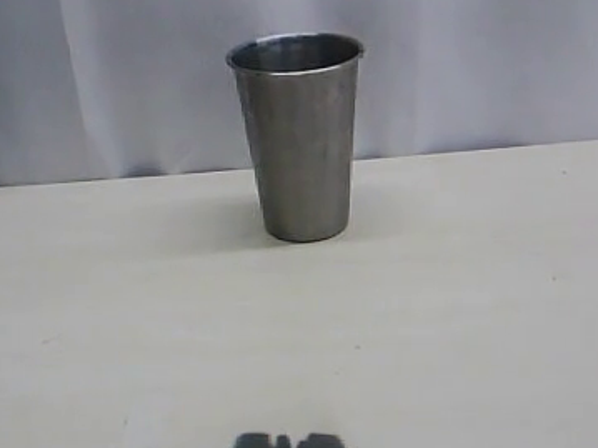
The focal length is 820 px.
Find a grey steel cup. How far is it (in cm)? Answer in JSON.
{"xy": [297, 135], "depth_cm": 52.7}
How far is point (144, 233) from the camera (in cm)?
60.9
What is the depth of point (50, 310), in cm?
52.7
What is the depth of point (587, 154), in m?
0.665
